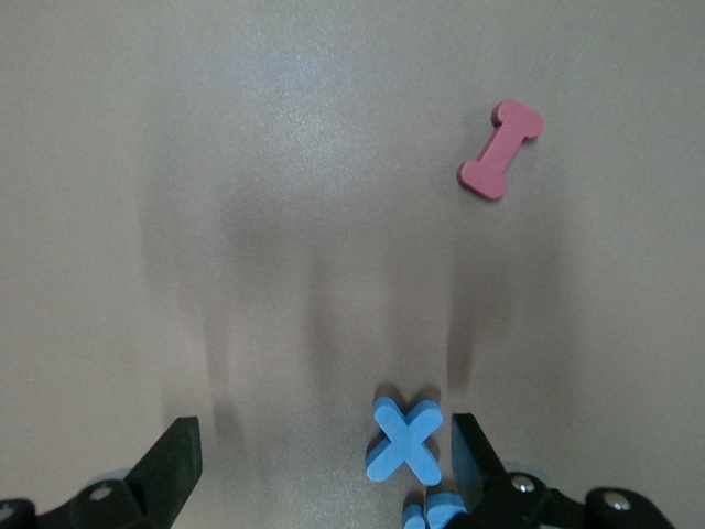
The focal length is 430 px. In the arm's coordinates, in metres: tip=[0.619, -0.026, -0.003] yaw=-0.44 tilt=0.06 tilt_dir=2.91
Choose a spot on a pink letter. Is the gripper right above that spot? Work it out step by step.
Pink letter: pixel (500, 149)
Spot straight below the gripper: (327, 419)
Offset right in the picture ≈ 0.061 m
Offset up in the picture ≈ 0.101 m
Picture right, in the arm's axes = (cos(yaw), sin(yaw)) = (cos(-0.44), sin(-0.44)) = (0.905, -0.426)
Picture up, in the arm's axes = (-sin(yaw), cos(yaw)) = (0.426, 0.905)
Move = offset right × picture right + offset up × picture up = 0.061 × (0.905, -0.426) + 0.101 × (0.426, 0.905) = (0.098, 0.065) m
Target = tip + move = (0.619, -0.026) + (0.098, 0.065) = (0.717, 0.039) m
Length of the move = √(0.098² + 0.065²) = 0.118 m
Lined up (within 0.02 m)? 0.118 ≥ 0.02, so no
